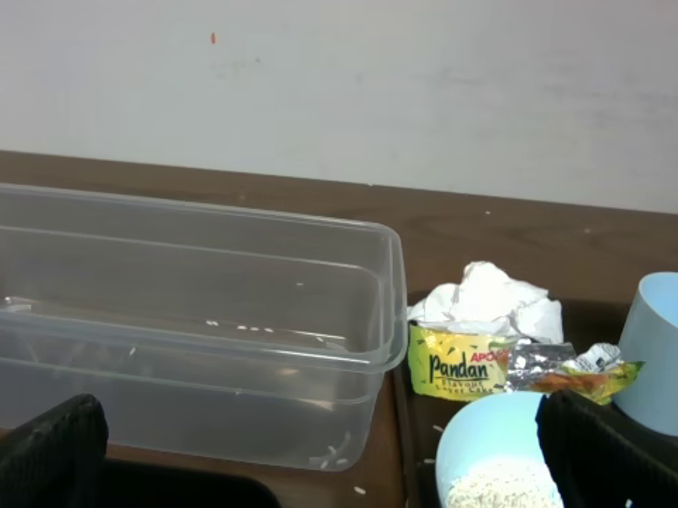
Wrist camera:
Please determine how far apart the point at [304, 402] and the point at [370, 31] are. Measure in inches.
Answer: About 17.6 inches.
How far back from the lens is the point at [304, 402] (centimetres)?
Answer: 22.2 centimetres from the camera.
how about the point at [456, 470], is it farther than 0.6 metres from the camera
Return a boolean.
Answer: false
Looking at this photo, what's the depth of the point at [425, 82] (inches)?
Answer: I'd estimate 21.5 inches.
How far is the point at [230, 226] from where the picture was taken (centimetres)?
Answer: Approximately 31.4 centimetres.
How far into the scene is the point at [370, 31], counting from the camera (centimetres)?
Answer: Roughly 52.3 centimetres.
